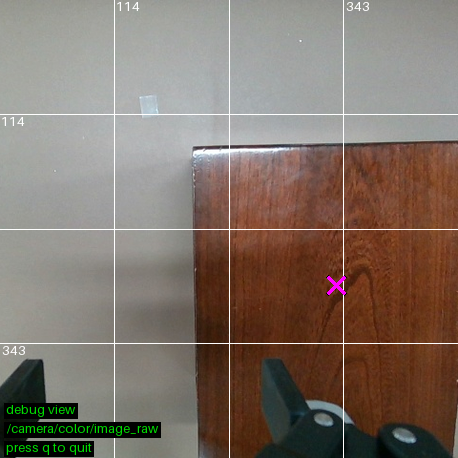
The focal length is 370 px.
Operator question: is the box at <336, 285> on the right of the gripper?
yes
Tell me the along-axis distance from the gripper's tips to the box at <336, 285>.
18.4 cm
